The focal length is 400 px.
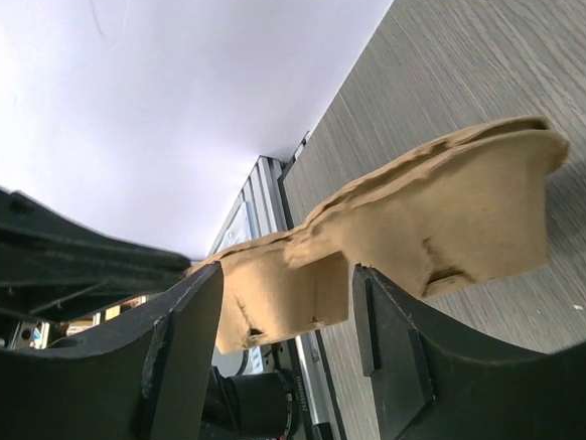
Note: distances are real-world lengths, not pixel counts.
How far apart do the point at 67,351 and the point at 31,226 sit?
5.66 inches

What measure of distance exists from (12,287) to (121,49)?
0.931 feet

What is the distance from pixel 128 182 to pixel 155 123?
0.376 ft

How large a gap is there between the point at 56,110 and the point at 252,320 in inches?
14.39

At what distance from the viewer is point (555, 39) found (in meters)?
0.202

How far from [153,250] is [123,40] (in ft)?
0.908

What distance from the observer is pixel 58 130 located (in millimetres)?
452

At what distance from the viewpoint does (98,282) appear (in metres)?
0.193

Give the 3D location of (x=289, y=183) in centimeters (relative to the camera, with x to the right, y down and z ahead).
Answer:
(-0.4, -4.3, 46.6)

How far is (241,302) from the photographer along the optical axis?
8.25 inches

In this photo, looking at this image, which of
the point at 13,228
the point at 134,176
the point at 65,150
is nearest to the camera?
the point at 13,228

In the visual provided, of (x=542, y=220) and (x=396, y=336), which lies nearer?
(x=396, y=336)

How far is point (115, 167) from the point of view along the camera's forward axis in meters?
0.515

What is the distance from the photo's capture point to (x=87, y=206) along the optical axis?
1.849ft

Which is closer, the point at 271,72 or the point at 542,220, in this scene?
the point at 542,220

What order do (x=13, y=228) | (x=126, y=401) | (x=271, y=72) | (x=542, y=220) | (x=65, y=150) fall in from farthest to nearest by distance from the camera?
(x=65, y=150) > (x=271, y=72) > (x=13, y=228) > (x=542, y=220) > (x=126, y=401)

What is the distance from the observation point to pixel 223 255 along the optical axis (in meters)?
0.196

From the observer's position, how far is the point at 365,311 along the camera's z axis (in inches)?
5.27

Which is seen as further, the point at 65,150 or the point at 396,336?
the point at 65,150

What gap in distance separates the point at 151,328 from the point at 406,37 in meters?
0.300

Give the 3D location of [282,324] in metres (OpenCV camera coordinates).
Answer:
(-0.005, 0.053, 0.199)

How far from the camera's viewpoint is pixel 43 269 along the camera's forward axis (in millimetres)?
179

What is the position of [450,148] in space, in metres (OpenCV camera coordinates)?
(0.056, -0.025, 0.138)
